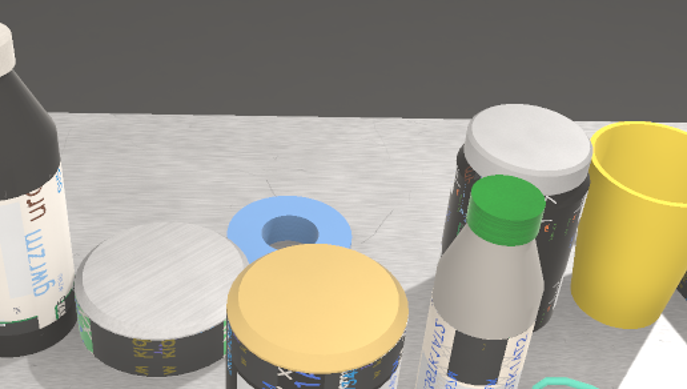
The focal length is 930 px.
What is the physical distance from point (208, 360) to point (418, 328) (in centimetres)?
11.3

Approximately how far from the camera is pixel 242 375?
0.33 m

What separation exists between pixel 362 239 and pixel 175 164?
13.5cm

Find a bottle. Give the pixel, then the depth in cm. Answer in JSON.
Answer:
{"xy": [479, 324], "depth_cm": 37.8}

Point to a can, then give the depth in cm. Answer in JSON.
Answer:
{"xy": [157, 299], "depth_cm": 45.7}

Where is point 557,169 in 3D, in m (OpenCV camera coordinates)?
(0.101, -0.012, 0.433)

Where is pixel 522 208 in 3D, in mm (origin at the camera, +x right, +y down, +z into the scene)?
(70, 6, 361)

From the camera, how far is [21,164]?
0.41 m

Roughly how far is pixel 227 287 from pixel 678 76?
1.79 m

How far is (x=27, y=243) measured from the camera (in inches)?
17.00

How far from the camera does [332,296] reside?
1.117 ft

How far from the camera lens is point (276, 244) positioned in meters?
0.55

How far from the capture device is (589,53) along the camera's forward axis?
2084 millimetres

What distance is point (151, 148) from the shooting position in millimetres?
616

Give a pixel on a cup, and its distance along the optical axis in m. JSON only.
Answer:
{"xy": [639, 229], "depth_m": 0.461}

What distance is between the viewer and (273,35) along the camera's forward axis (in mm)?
2024
